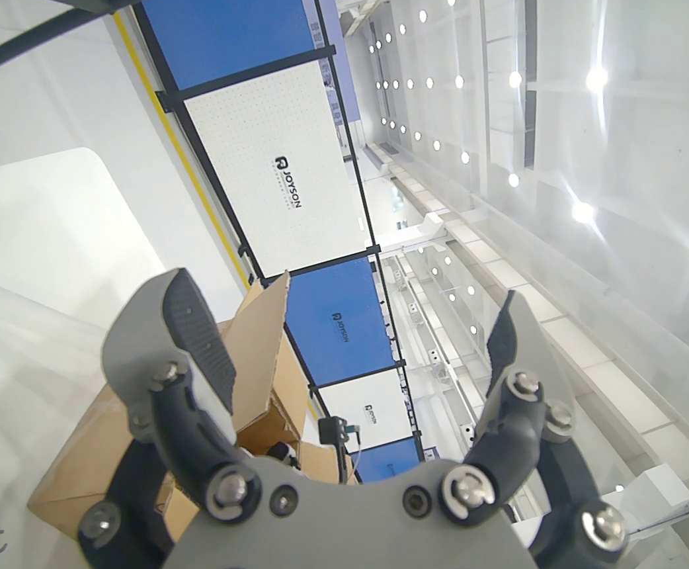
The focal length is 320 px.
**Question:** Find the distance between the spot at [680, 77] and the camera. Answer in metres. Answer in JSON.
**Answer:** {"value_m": 4.80}

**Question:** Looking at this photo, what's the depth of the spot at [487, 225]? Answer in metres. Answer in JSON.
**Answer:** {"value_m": 10.47}

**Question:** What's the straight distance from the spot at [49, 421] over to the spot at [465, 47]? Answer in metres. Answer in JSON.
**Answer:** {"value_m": 12.31}

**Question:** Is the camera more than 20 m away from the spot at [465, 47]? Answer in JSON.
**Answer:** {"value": false}

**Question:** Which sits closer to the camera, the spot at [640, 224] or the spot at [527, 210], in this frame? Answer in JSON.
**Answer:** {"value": "spot at [640, 224]"}

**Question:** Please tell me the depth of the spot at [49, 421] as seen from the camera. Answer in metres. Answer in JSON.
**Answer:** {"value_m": 0.33}

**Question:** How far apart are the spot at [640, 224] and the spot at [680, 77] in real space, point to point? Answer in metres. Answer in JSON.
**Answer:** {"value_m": 2.94}

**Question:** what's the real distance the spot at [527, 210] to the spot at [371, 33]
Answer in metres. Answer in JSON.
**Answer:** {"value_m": 8.96}

